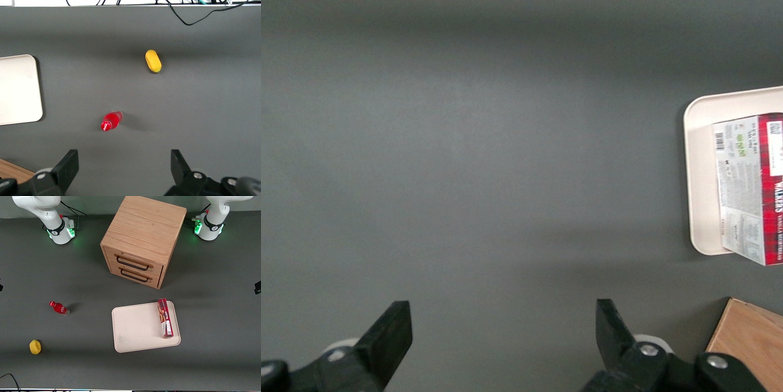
The camera sees the box seen at (754, 197) at a depth of 17.8 in.
Judging by eye, the spot at pixel (299, 270) is 22.4 in from the camera.
The scene depth at the spot at pixel (681, 337) is 22.4 in.
